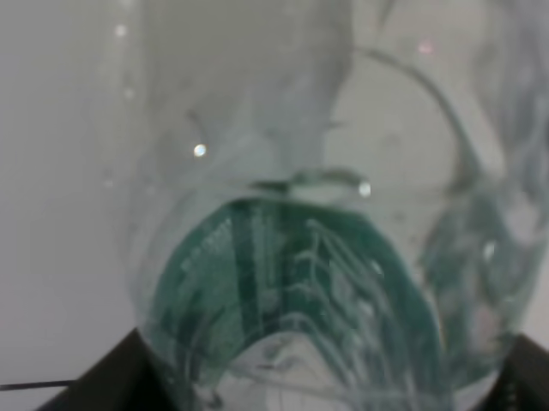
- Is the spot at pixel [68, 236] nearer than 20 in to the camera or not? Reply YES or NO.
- YES
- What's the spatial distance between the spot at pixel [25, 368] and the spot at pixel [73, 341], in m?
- That's roughly 0.030 m.
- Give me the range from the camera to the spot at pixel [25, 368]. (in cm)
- It's roughly 28.5 cm from the lens.
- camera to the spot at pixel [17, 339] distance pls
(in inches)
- It's about 10.9 in away.
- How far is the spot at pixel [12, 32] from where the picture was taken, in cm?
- Depth: 21.7 cm.
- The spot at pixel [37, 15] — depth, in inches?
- About 8.5 in from the camera.
